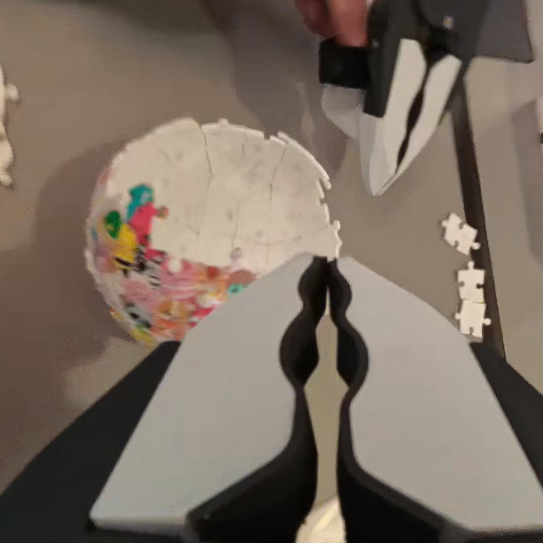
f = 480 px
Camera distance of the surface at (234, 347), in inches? 3.7 in
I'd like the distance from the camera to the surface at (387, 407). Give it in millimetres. 77 mm
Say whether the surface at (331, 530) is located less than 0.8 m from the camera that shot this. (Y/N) Y
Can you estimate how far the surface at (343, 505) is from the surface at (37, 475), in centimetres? 4.5 cm
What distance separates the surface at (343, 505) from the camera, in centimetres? 7.2 cm
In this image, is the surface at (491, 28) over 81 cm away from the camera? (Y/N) N
